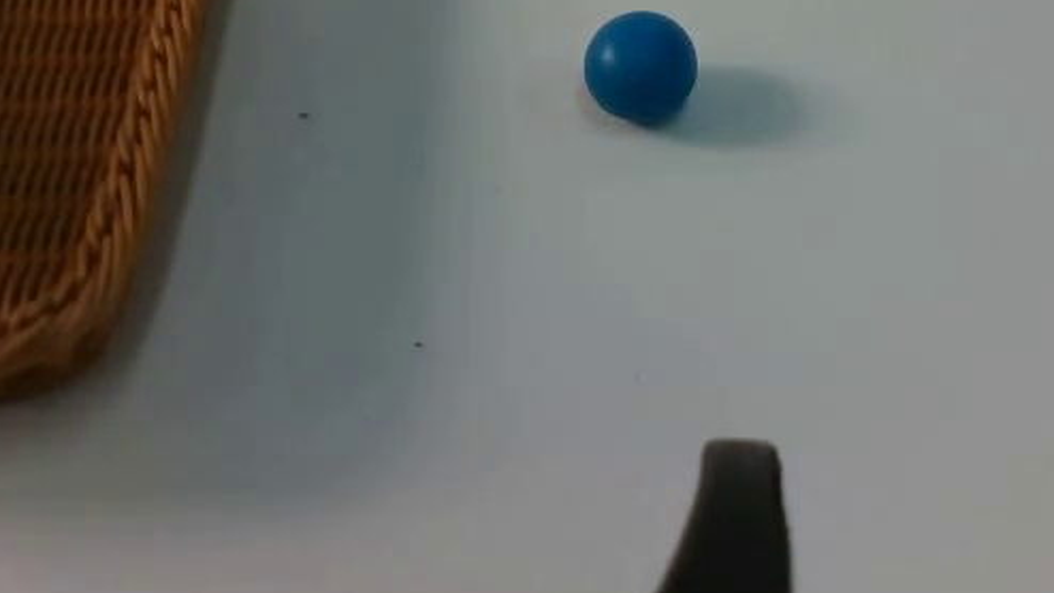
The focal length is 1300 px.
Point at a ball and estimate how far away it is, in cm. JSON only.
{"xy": [643, 67], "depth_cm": 49.0}
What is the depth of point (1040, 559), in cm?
40.3
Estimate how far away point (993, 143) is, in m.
0.515
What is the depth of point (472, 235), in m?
0.481
